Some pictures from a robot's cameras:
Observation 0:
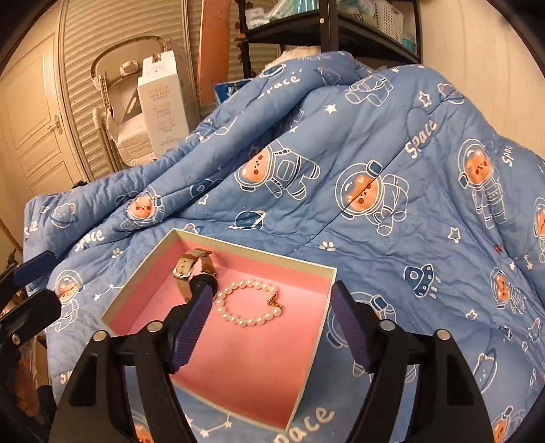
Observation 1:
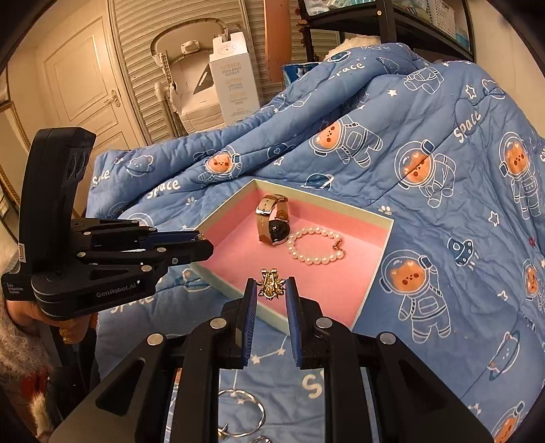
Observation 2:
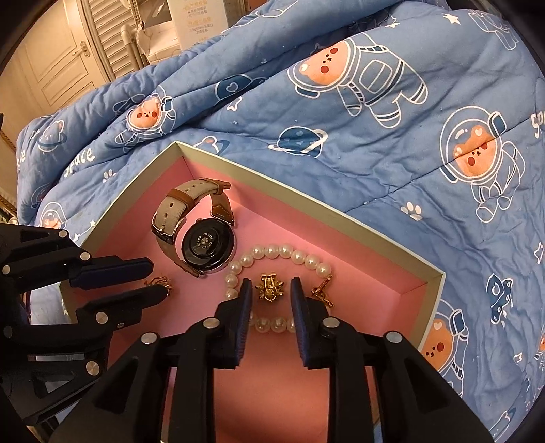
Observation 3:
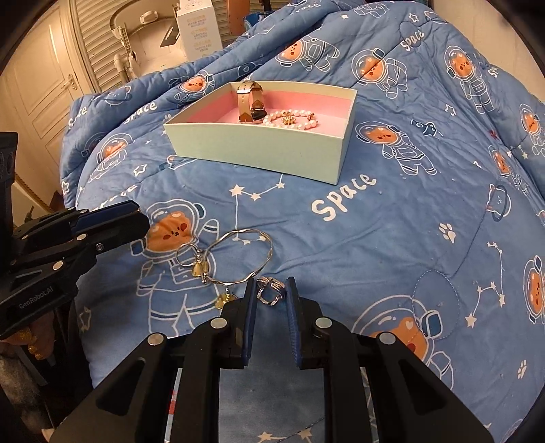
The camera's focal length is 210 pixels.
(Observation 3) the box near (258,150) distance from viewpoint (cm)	18
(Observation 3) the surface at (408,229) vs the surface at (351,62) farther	surface at (351,62)
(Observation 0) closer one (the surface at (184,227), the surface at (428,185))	surface at (428,185)
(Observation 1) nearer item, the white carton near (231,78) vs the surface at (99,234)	surface at (99,234)
